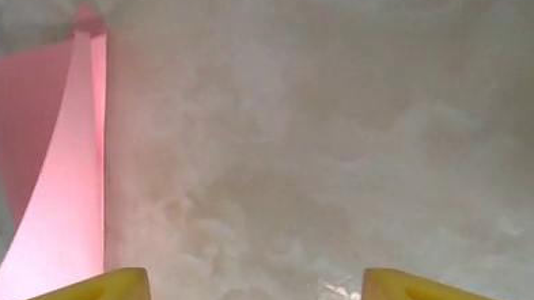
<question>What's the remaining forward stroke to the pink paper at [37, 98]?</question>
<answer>127 mm</answer>
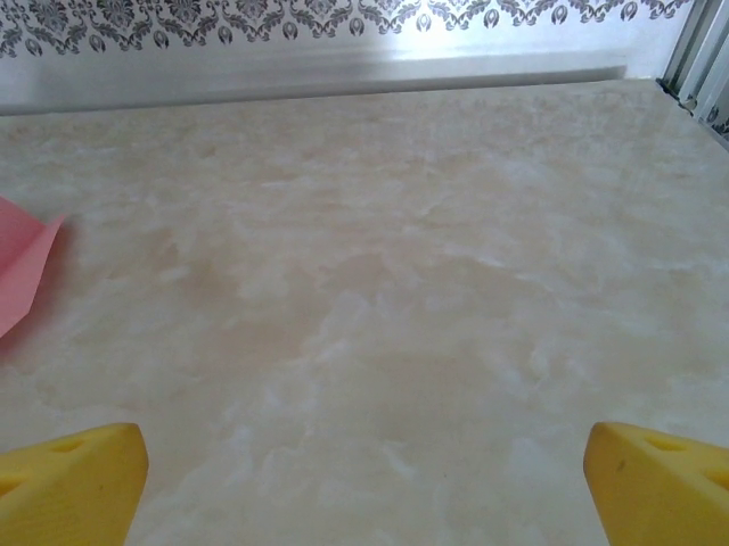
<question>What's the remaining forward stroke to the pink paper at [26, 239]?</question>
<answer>187 mm</answer>
